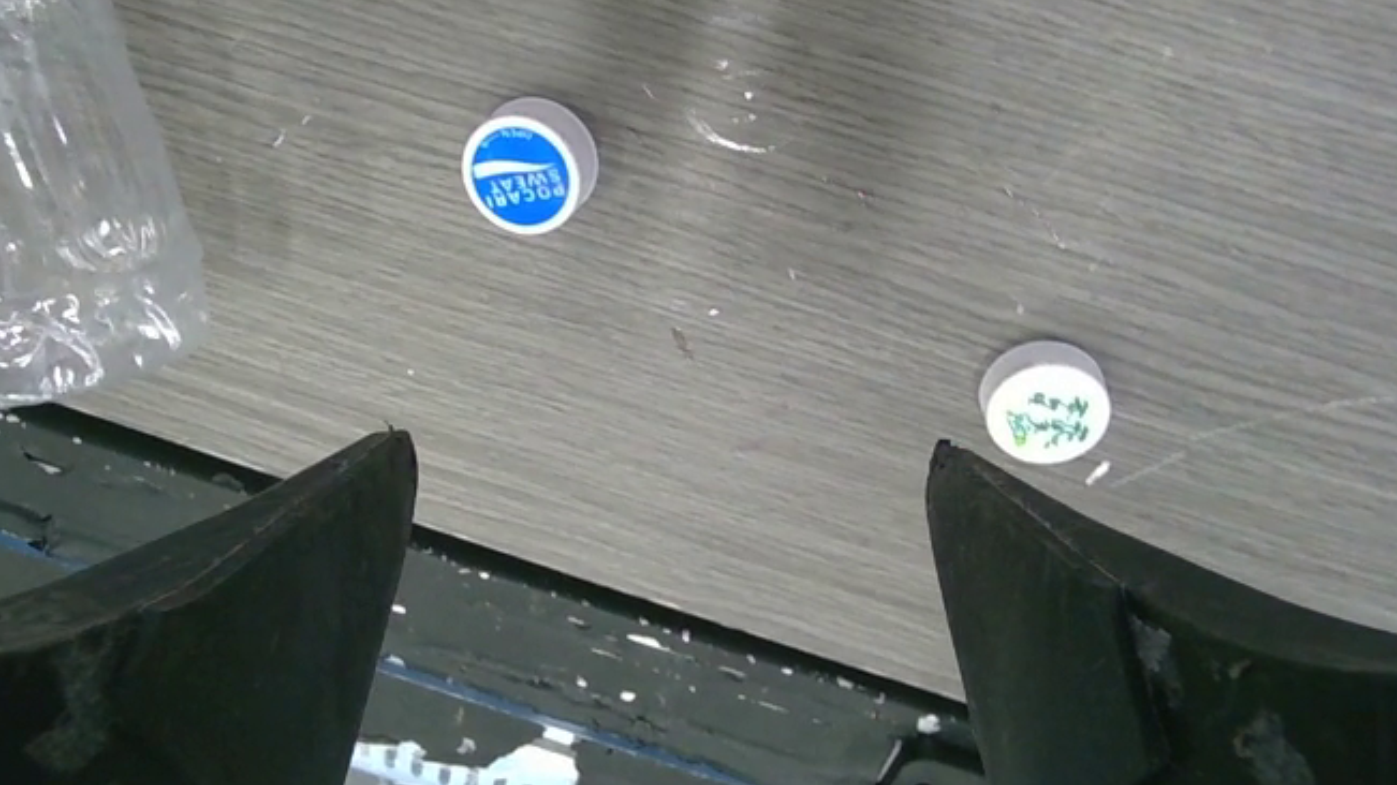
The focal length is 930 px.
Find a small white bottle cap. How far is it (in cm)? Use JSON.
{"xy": [528, 149], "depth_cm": 21.5}
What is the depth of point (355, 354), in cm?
27.3
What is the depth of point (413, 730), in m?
0.350
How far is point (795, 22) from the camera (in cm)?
20.6
